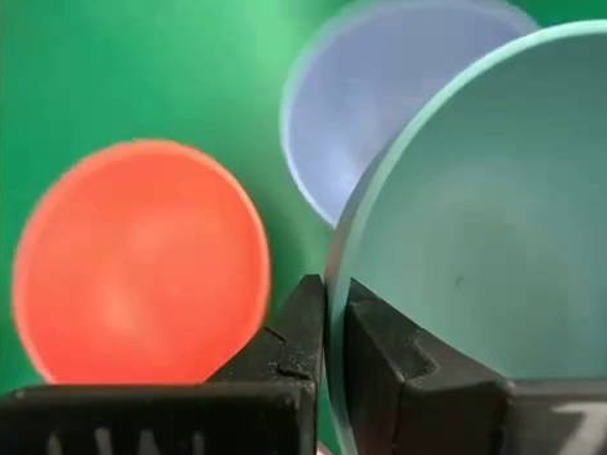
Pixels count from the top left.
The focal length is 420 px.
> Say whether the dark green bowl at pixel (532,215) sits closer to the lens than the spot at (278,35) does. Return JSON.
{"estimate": true}
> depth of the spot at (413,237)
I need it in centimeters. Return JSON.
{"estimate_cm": 12.8}
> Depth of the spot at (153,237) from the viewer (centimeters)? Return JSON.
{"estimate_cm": 29.0}
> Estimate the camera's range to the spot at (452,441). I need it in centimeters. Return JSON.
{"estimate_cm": 4.7}
